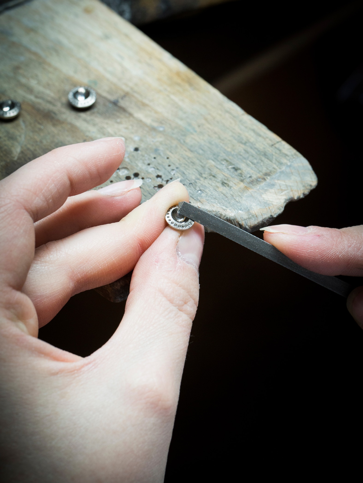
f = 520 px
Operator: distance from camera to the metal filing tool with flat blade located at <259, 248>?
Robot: approx. 156 millimeters
